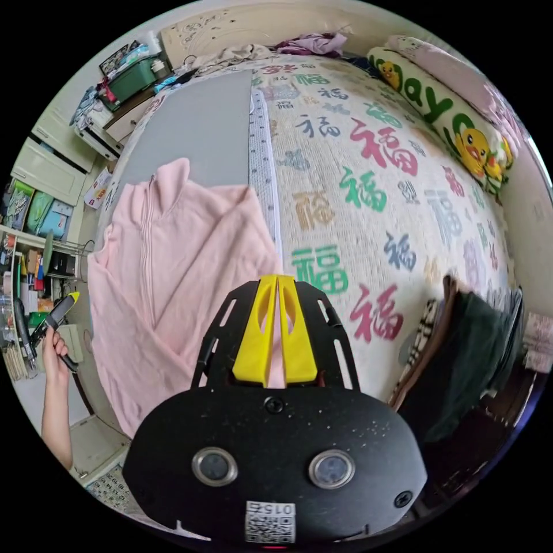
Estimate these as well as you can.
[request] Tell me the distance between the camera and point [404, 169].
[reply] 14.1 inches.
[request] distance from camera to point [279, 145]?
[reply] 14.9 inches.
[request] Range to point [362, 185]?
[reply] 14.1 inches.
